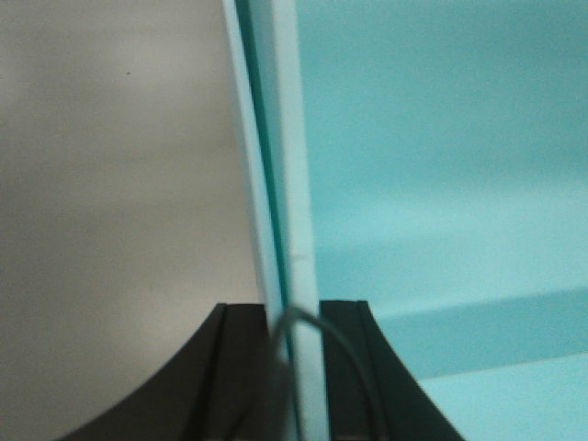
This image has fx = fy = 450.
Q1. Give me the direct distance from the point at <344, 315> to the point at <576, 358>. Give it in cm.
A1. 17.8 centimeters

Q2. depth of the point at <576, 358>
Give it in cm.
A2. 21.3 centimeters

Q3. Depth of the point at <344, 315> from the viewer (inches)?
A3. 3.8 inches

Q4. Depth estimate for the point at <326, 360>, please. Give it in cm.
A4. 8.2 centimeters

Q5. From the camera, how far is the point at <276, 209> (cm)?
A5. 9.5 centimeters

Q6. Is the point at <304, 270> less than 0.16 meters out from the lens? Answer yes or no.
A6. yes

